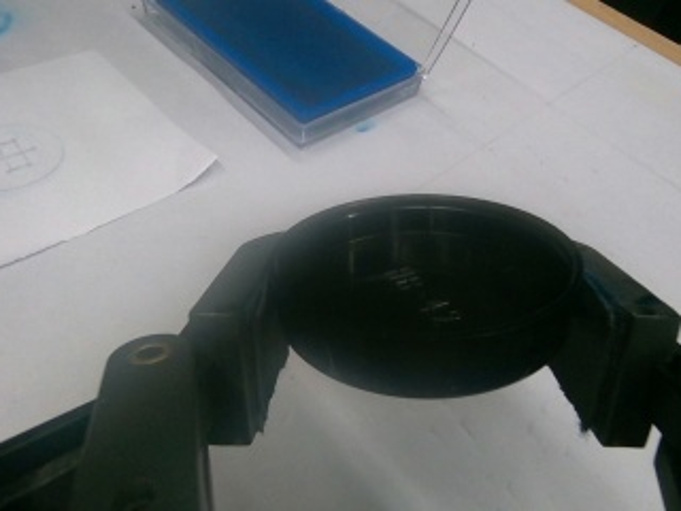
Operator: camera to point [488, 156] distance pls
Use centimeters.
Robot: 23.5 centimeters.
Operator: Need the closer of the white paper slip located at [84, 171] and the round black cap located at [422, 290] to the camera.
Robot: Looks like the round black cap.
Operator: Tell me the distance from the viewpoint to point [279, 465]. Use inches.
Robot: Roughly 5.3 inches from the viewpoint.
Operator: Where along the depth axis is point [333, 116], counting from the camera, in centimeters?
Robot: Estimated at 21.8 centimeters.
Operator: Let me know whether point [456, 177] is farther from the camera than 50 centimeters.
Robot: No.
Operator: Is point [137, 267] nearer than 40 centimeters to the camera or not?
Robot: Yes.
